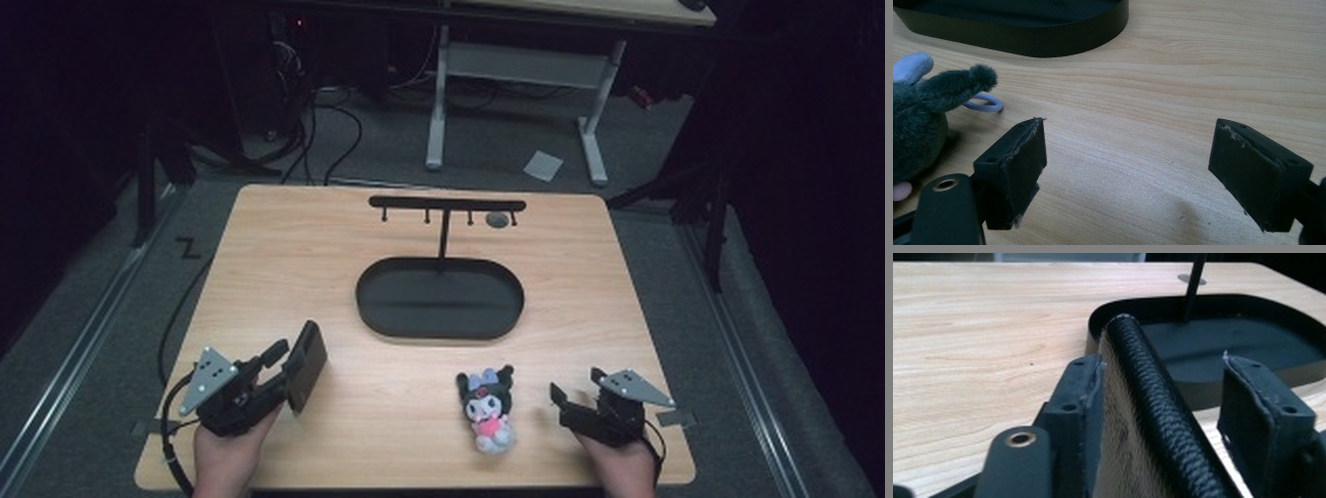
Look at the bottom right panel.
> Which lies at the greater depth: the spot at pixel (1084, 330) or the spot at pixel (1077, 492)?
the spot at pixel (1084, 330)
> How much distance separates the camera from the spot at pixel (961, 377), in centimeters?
28.1cm
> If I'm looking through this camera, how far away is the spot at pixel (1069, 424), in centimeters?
7.5cm
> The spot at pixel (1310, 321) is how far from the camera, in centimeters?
41.4cm
